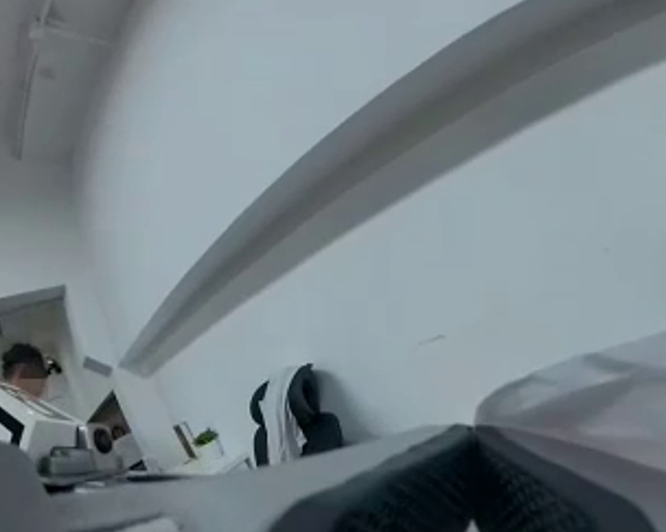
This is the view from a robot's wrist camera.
Estimate, in the real 3D scene, the distance from pixel [469, 88] to pixel [290, 202].
Answer:
0.597 metres
From the camera, how far is pixel [318, 200]?
Answer:
0.999 metres
Which is nearest the camera out of pixel [388, 226] and pixel [196, 244]?
Answer:
pixel [388, 226]
Measured from the camera, is pixel [290, 202] farther than pixel [469, 88]? Return a boolean.
Answer:
true
Is pixel [404, 222] further away from the camera than pixel [596, 342]? Return a boolean.
Answer:
true
Estimate the distance that separates pixel [318, 200] and pixel [596, 342].
Answer:
0.832 metres
Calculate the distance from pixel [404, 222] to pixel [388, 226].
Answer:
0.048 metres
